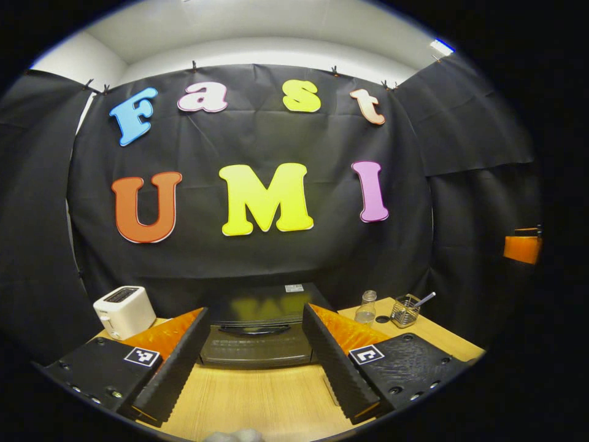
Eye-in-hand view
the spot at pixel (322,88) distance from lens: 0.767 meters
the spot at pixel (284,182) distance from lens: 0.694 meters
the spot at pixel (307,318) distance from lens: 0.133 meters
